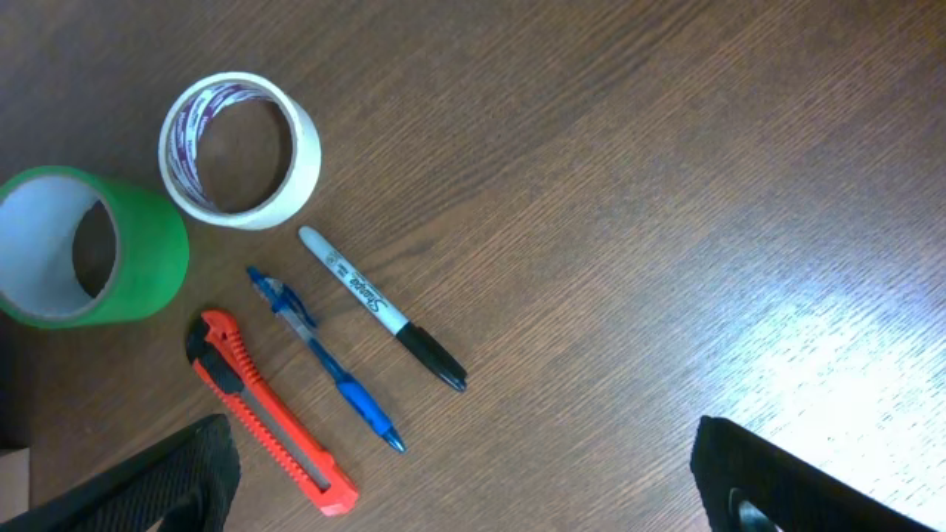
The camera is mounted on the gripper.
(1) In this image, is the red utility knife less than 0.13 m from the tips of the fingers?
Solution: no
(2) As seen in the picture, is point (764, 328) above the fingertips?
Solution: yes
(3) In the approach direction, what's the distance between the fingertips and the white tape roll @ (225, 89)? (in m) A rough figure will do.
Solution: 0.23 m
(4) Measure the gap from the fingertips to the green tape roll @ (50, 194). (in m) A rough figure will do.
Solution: 0.31 m
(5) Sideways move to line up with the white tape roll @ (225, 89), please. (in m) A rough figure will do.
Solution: left 0.15 m
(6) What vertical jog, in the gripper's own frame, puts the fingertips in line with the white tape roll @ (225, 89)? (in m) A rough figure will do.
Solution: up 0.05 m
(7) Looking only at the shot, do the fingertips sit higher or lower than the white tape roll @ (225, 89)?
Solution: lower
